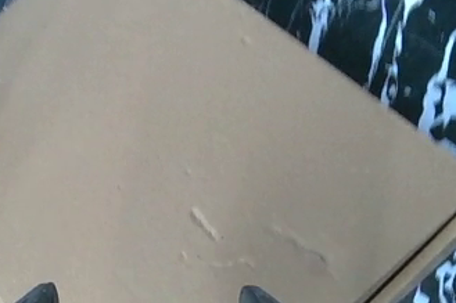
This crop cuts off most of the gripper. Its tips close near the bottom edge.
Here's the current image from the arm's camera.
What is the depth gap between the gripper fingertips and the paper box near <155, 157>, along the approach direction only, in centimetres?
10.2 centimetres
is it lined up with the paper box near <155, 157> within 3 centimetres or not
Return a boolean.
false
